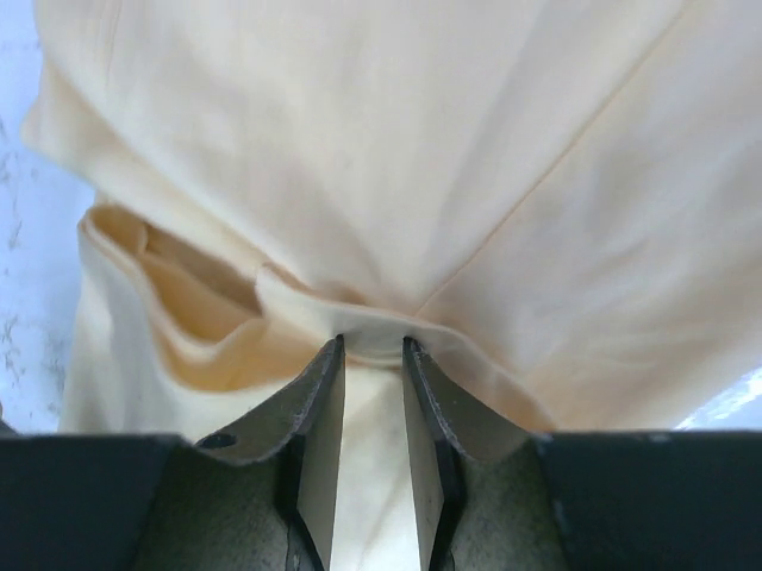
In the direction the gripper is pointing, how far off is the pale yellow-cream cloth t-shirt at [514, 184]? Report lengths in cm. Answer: 2.0
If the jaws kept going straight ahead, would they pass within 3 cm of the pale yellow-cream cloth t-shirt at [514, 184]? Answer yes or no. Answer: No
